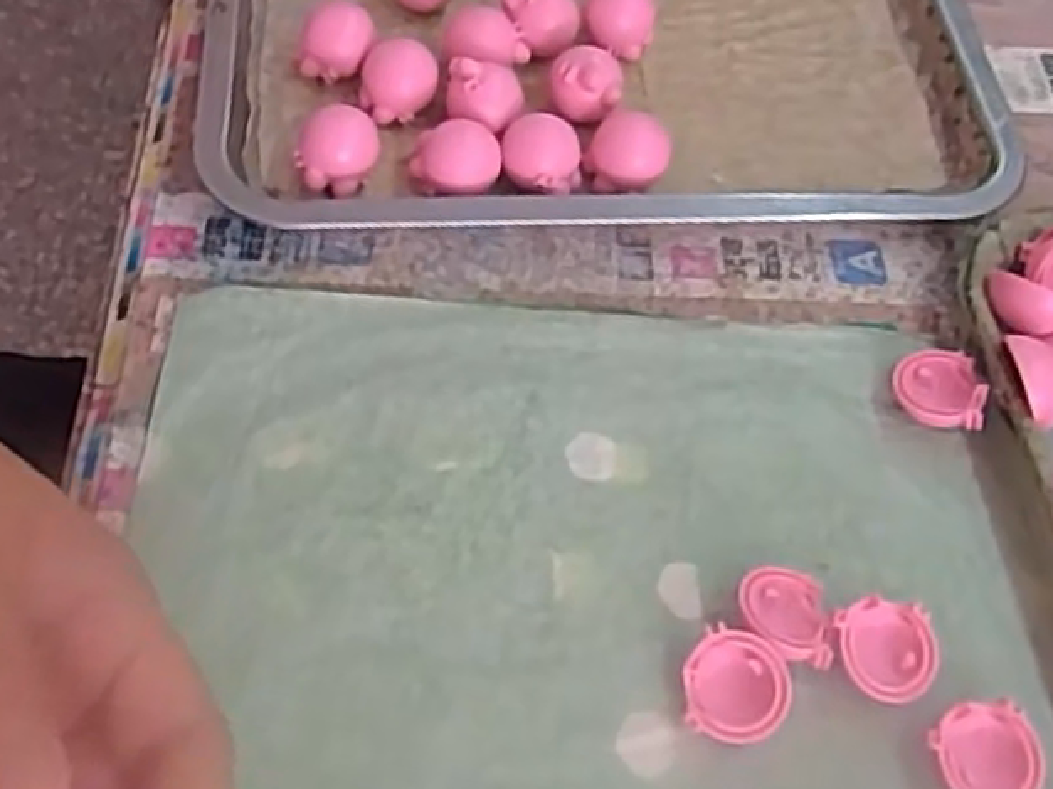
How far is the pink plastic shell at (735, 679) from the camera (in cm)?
33.1
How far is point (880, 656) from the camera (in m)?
0.33
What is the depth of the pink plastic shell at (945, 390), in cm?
39.5
